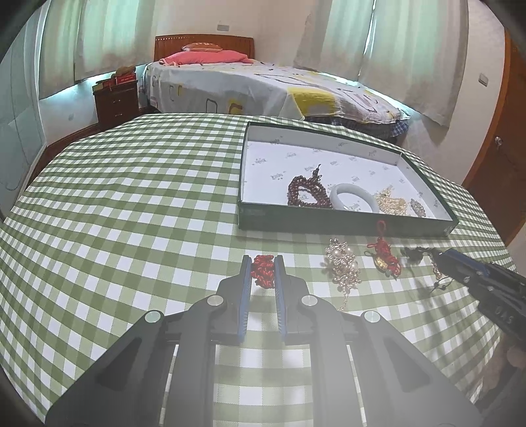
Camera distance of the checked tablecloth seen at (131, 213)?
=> That's 18.7 cm.
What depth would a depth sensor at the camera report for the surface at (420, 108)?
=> 110.2 cm or so.
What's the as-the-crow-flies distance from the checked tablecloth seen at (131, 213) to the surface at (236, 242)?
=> It's about 12.1 cm.
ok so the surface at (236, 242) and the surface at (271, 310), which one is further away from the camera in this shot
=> It's the surface at (236, 242).
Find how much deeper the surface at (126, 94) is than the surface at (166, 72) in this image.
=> Roughly 26.7 cm farther from the camera.
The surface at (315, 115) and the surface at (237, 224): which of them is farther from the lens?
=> The surface at (315, 115), I'd say.
